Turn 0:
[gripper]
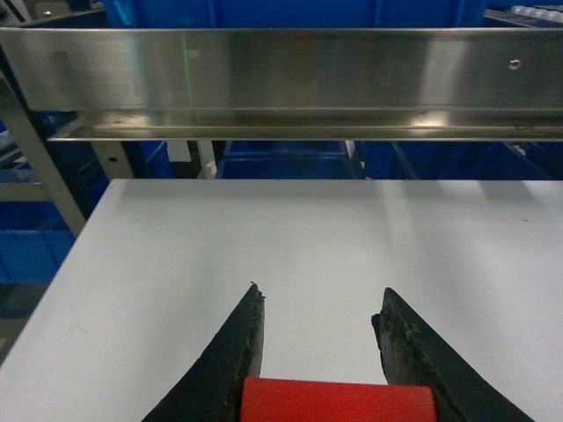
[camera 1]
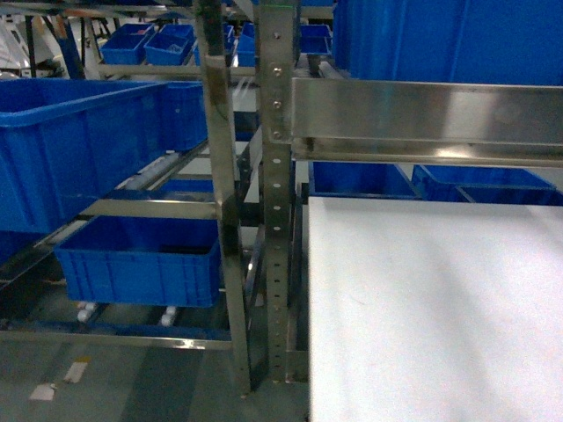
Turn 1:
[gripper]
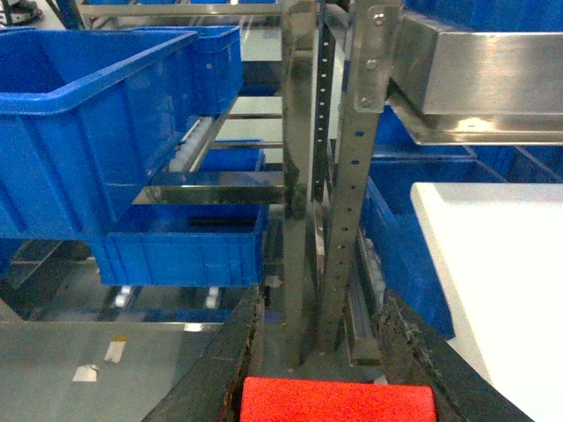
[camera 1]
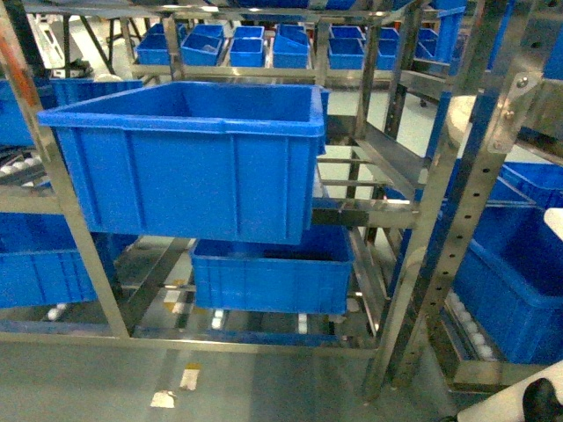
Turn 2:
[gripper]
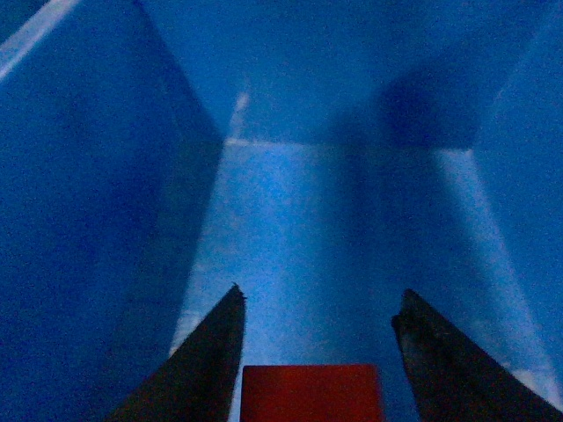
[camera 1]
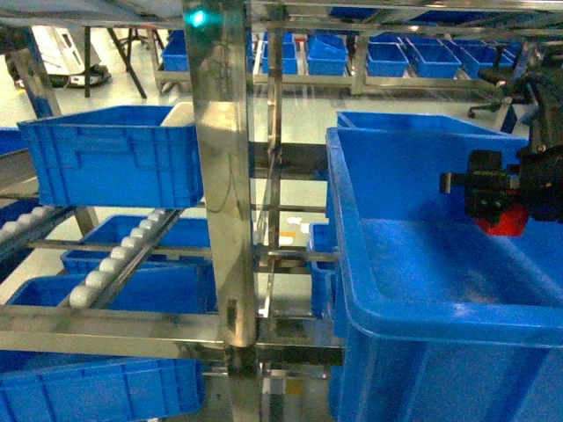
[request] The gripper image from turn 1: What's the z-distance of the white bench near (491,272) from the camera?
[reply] That's 0.342 metres.
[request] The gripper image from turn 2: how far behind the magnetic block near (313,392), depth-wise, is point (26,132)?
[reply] The gap is 0.096 metres.
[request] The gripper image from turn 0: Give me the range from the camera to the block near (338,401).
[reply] I'd say 0.062 metres.
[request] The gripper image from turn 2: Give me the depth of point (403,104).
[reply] Roughly 0.341 metres.
